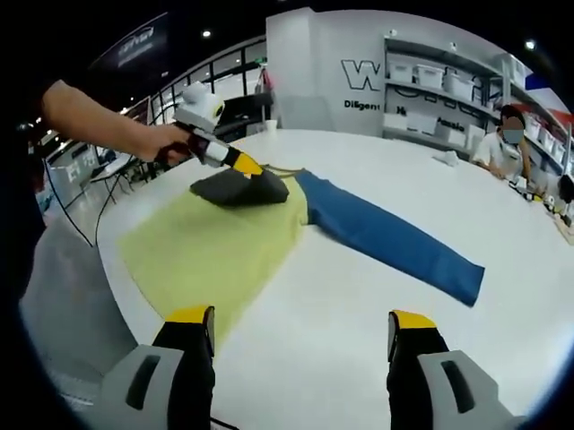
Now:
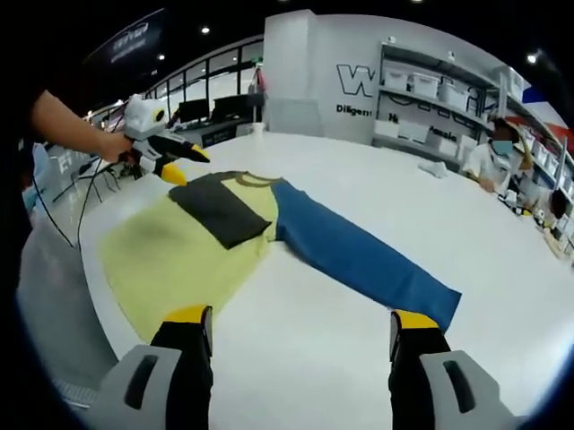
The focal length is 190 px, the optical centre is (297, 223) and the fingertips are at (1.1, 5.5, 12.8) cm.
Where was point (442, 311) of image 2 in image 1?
[469, 284]
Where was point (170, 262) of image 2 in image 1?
[200, 252]
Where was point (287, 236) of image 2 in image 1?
[319, 220]
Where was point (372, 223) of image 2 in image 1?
[395, 206]
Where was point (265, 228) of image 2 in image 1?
[296, 214]
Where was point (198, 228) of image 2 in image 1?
[226, 218]
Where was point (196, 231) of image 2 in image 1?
[225, 221]
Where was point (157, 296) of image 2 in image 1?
[186, 287]
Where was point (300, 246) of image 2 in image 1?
[333, 228]
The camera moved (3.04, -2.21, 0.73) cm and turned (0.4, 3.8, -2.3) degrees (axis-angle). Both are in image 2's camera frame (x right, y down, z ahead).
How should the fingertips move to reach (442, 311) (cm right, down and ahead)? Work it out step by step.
Same point in image 1: (469, 284)
Lens distortion: too large to triangulate
Depth ~ 17.8 cm
Right of the camera ~ 19.4 cm
Down from the camera ~ 11.7 cm
From the fingertips = (right, down, depth) - fingertips = (19.4, 11.7, 17.8) - (1.1, 5.5, 12.8) = (18.3, 6.2, 5.0) cm
Would closing now pinch that exact spot? no
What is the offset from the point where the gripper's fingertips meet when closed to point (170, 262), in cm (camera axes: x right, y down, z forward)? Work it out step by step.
Same point in image 1: (200, 252)
Lens distortion: too large to triangulate
Depth ~ 24.0 cm
Right of the camera ~ -19.4 cm
Down from the camera ~ 6.0 cm
From the fingertips = (right, down, depth) - fingertips = (-19.4, 6.0, 24.0) - (1.1, 5.5, 12.8) = (-20.5, 0.5, 11.2) cm
Would closing now pinch that exact spot? no
